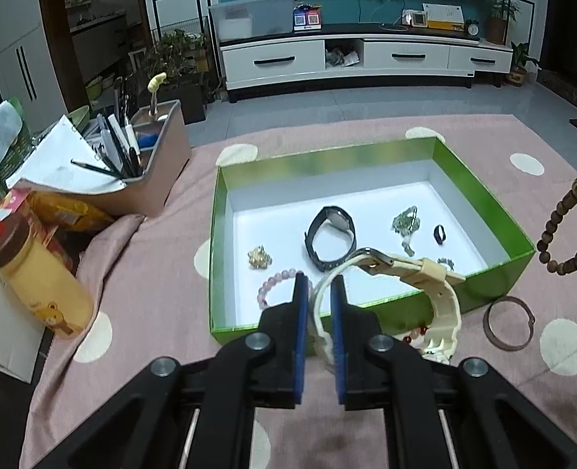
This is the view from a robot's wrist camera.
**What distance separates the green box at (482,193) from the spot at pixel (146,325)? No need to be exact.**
around 37 cm

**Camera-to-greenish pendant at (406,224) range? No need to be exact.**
around 33 cm

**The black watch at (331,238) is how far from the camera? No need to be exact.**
around 34 cm

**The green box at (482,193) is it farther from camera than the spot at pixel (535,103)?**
no

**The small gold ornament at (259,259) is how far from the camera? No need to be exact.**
around 32 cm

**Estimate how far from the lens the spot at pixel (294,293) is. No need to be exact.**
around 11 cm

